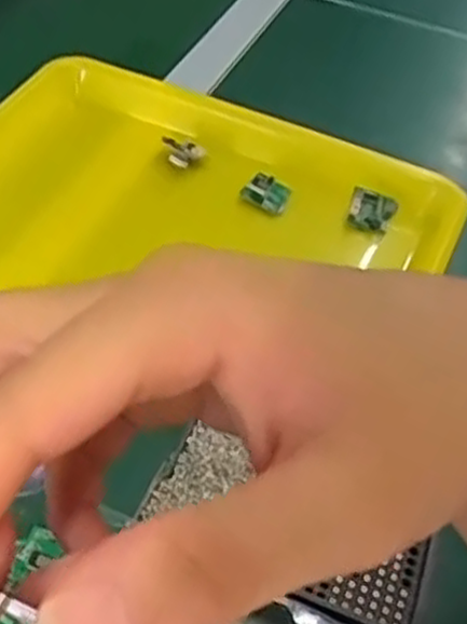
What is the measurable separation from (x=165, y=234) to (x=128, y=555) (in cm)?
48.3

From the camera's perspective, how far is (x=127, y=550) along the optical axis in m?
0.131

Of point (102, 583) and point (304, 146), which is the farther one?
point (304, 146)

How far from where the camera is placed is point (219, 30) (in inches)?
68.27

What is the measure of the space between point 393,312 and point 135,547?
0.074 meters

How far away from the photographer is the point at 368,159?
58.7 cm

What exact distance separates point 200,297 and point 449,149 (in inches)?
21.60

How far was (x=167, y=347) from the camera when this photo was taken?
143mm

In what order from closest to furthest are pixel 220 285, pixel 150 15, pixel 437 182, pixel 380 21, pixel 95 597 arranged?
pixel 95 597
pixel 220 285
pixel 437 182
pixel 380 21
pixel 150 15

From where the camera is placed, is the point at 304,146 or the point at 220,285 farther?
the point at 304,146

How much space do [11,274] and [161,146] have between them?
15.8 cm

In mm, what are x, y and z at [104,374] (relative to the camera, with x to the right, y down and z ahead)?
(-23, 11, 141)

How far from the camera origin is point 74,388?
140mm

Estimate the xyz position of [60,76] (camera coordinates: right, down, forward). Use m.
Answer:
(-0.133, -0.180, 0.606)

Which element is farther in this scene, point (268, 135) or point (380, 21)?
point (380, 21)

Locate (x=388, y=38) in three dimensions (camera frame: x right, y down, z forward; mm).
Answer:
(145, -259, 789)

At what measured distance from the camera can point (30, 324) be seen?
163mm

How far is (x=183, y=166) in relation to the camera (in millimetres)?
586

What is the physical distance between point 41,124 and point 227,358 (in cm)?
50.3

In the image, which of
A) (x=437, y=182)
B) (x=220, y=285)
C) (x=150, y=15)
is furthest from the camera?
(x=150, y=15)

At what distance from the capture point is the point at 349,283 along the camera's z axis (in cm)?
16.7

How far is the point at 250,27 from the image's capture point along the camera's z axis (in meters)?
1.715
